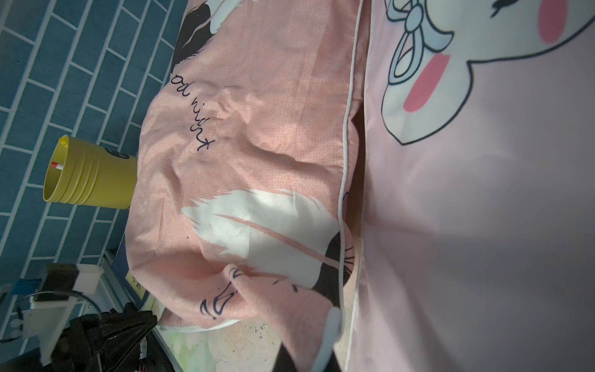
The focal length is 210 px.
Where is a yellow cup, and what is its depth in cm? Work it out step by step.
Pixel: (96, 180)
Edges: (84, 204), (99, 146)
Span in pixels = sqrt((99 - 84)^2 + (204 - 146)^2) = 60 px
True span ≈ 10.5 cm
Depth = focal length * true span / span in pixels = 210 * 10.5 / 60 = 36.8 cm
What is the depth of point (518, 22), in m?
0.09
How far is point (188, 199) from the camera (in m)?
0.24
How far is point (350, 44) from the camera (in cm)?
18.6
